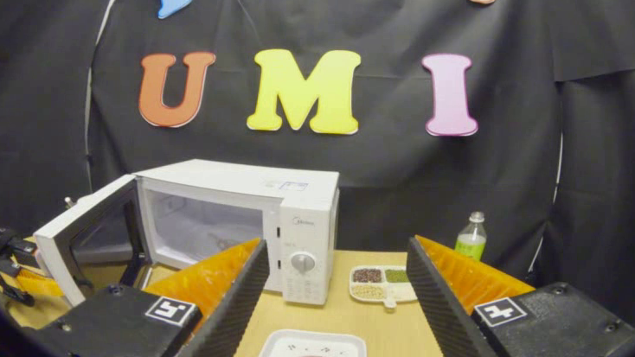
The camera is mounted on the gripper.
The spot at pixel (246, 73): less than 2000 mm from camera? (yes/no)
Yes
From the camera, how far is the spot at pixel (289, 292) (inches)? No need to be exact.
19
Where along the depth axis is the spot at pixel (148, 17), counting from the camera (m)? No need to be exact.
0.73
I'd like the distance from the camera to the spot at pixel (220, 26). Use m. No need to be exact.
0.82
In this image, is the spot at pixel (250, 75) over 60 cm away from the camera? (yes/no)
Yes
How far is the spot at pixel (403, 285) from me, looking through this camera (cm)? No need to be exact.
54
